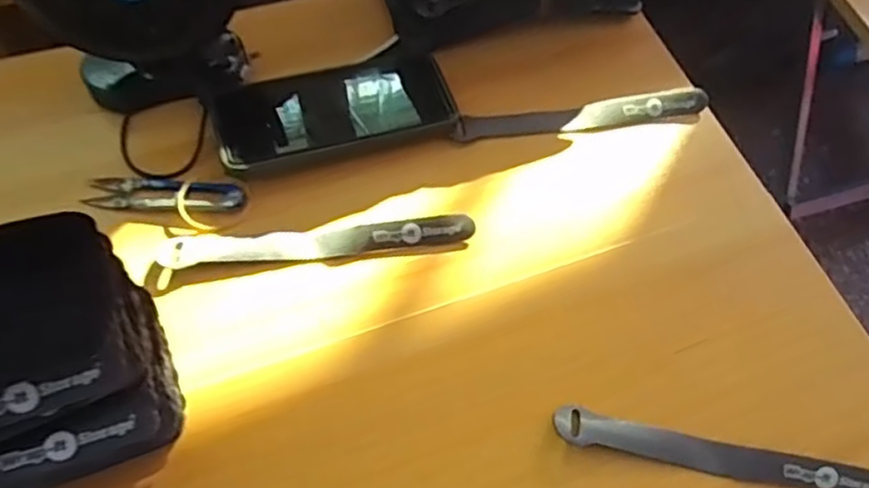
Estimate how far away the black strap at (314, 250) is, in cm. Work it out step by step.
Edges: (154, 261), (474, 223)
Physical size ≈ 20.8 cm
Size in the image = √((474 − 154)² + (261 − 223)²) = 322 px
Focal length ≈ 660 px
Distance from the camera = focal length × physical size ÷ size in the image = 660 × 20.8 ÷ 322 = 42.6 cm
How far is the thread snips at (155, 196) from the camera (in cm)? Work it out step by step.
Edges: (84, 198), (245, 204)
Physical size ≈ 10.7 cm
Size in the image = √((245 − 84)² + (204 − 198)²) = 161 px
Distance from the camera = focal length × physical size ÷ size in the image = 660 × 10.7 ÷ 161 = 43.9 cm
